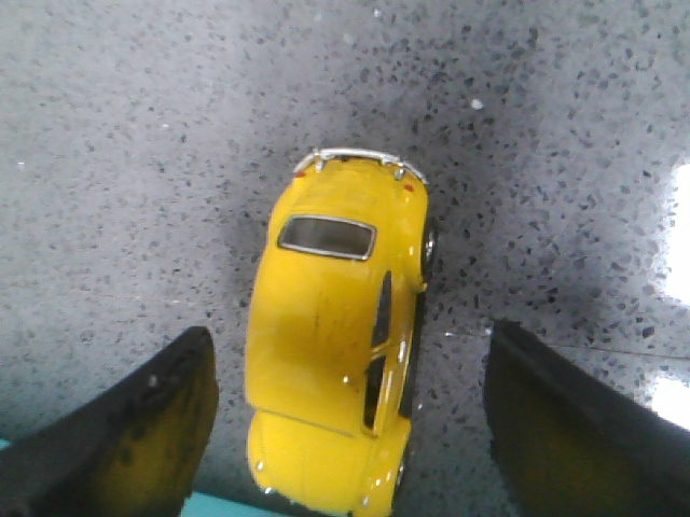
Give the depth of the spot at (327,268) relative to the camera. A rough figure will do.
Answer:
13 cm
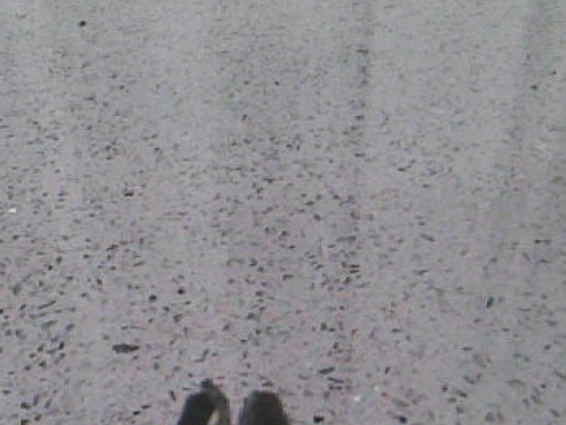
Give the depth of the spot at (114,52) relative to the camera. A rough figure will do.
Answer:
32 cm
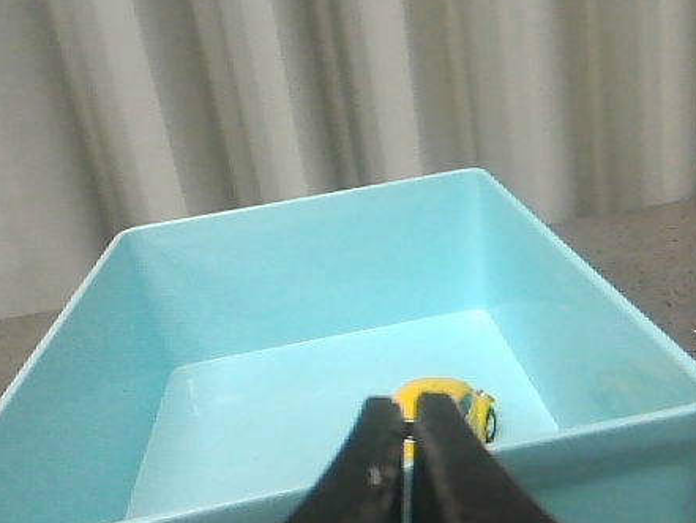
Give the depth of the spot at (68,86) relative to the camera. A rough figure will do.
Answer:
66 cm
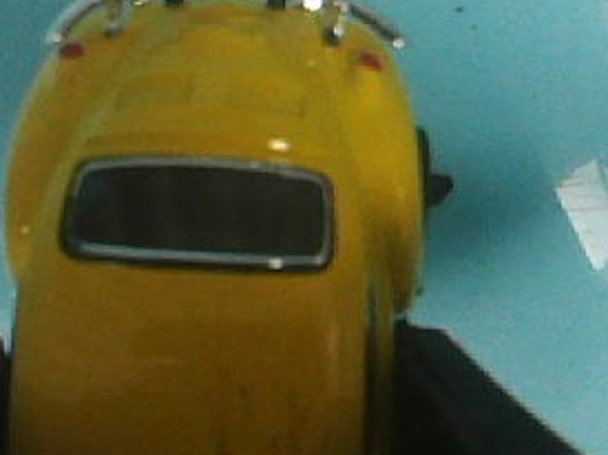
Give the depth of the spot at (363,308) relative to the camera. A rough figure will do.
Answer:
10 cm
